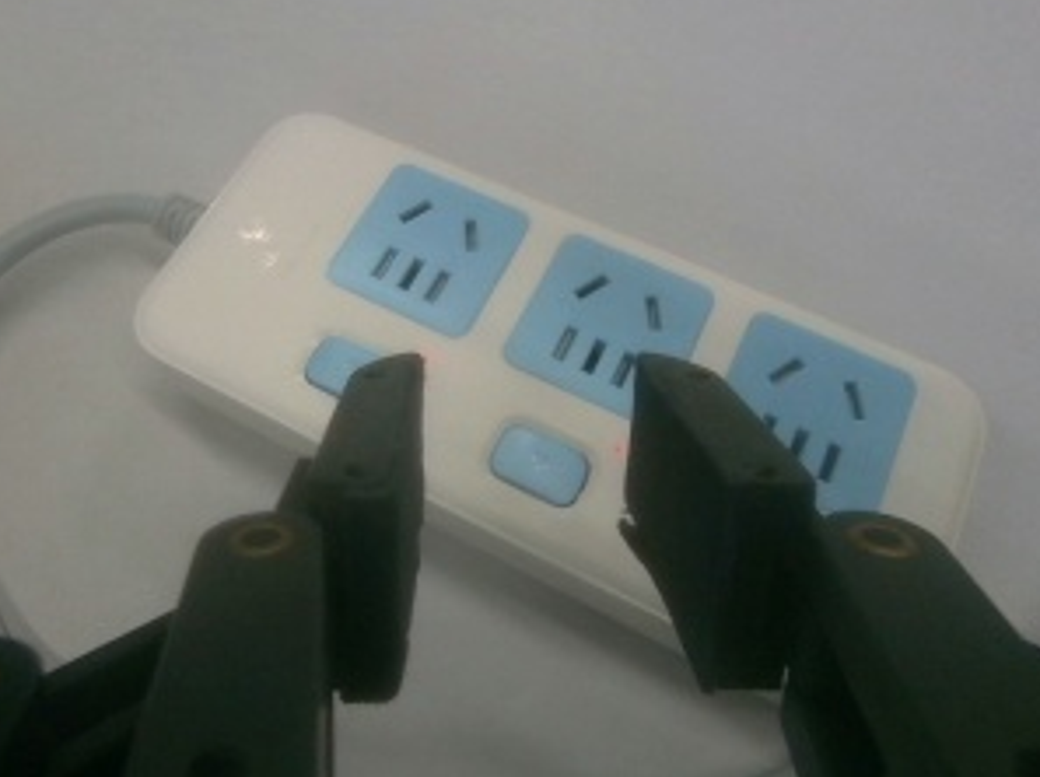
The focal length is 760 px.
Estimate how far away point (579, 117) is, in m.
0.210
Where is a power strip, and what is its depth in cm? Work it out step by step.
Pixel: (362, 253)
Opposite edges: (493, 547), (626, 239)
Span in the image = √((626 − 493)² + (547 − 239)²) = 335 px
Actual span ≈ 7.0 cm
Distance from the camera = focal length × actual span / span in the image = 760 × 7.0 / 335 = 15.9 cm
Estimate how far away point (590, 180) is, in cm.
20.2
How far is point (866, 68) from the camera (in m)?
0.214
